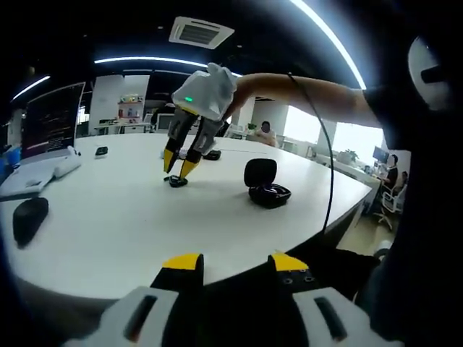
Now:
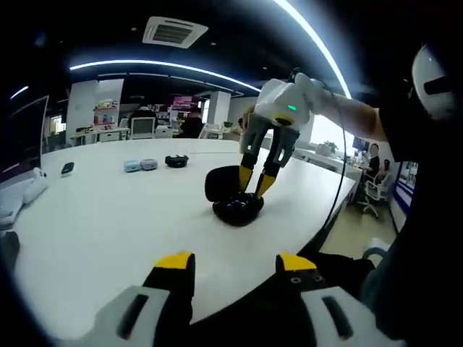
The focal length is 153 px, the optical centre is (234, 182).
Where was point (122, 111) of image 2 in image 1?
[147, 107]
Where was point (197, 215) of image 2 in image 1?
[234, 196]
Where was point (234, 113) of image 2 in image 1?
[257, 116]
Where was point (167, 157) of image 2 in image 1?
hidden
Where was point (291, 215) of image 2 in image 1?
[312, 205]
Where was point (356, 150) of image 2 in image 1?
[375, 161]
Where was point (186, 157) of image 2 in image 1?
[219, 152]
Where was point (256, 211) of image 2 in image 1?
[284, 197]
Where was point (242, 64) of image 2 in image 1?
[267, 68]
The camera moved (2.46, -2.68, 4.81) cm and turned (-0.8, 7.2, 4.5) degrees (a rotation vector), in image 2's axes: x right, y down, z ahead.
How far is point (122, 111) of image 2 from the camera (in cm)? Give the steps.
Same point in image 1: (147, 107)
Lens distortion: too large to triangulate
Depth by eye: about 410.7 cm
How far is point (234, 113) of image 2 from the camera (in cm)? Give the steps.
Same point in image 1: (257, 116)
Lens distortion: too large to triangulate
Depth by eye: about 620.1 cm
